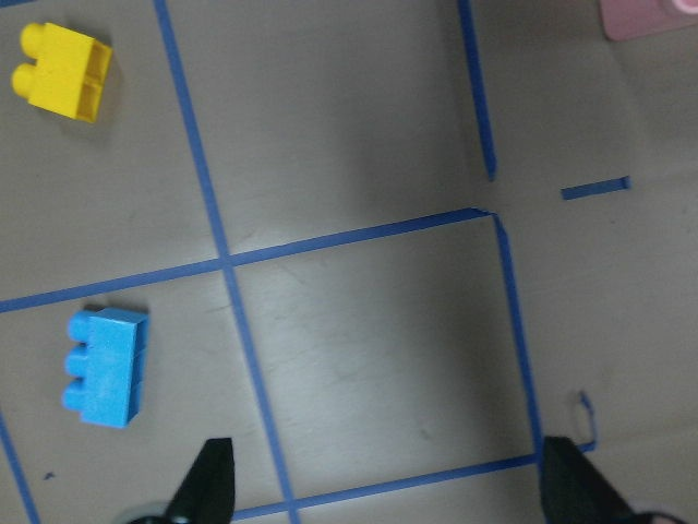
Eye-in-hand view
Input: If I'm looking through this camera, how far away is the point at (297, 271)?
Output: 0.442 m or so.
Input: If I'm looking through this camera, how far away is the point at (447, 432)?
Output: 0.468 m or so.
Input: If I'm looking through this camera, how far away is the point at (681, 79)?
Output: 0.423 m or so.
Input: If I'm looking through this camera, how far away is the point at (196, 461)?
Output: 0.131 m or so.
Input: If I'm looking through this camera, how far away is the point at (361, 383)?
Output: 0.459 m or so.
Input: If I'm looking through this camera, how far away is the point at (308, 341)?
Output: 0.452 m or so.
